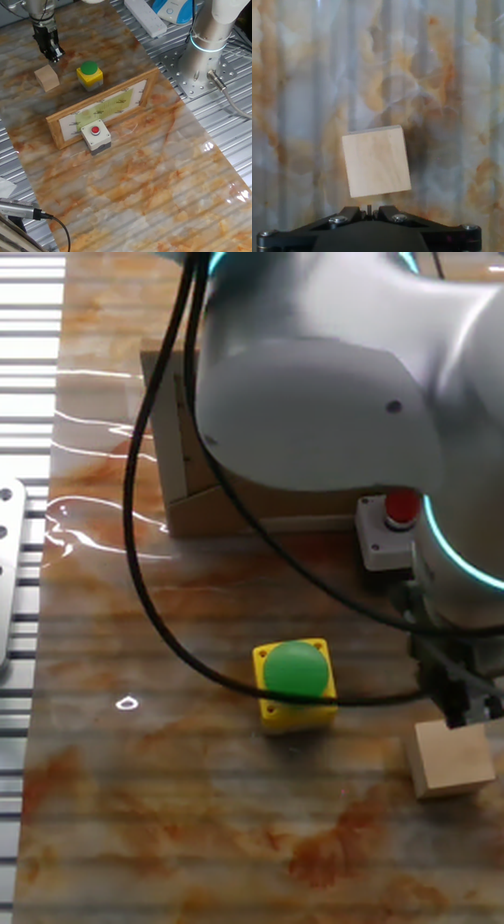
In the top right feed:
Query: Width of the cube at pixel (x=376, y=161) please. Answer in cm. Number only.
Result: 5.9
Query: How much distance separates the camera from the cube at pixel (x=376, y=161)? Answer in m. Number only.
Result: 0.300
